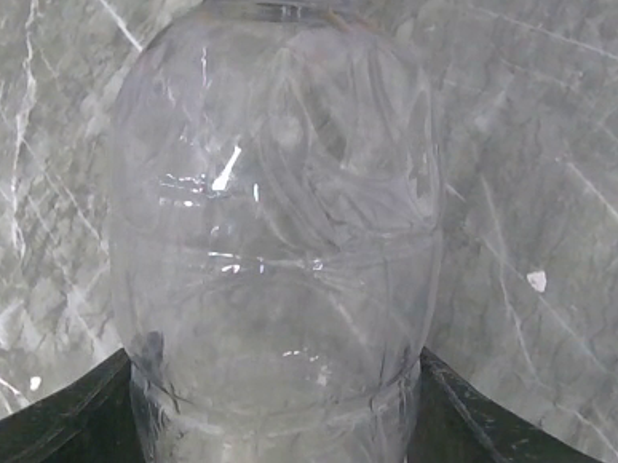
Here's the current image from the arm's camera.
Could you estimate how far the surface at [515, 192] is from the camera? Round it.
approx. 0.29 m
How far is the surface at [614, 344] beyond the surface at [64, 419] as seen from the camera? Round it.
approx. 0.17 m
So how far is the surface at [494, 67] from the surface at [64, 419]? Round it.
approx. 0.28 m
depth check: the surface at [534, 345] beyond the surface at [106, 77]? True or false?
false
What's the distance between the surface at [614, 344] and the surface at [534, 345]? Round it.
approx. 0.03 m
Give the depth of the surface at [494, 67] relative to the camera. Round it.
approx. 0.31 m
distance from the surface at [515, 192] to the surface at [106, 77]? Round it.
approx. 0.22 m
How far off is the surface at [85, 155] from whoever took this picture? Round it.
approx. 0.33 m
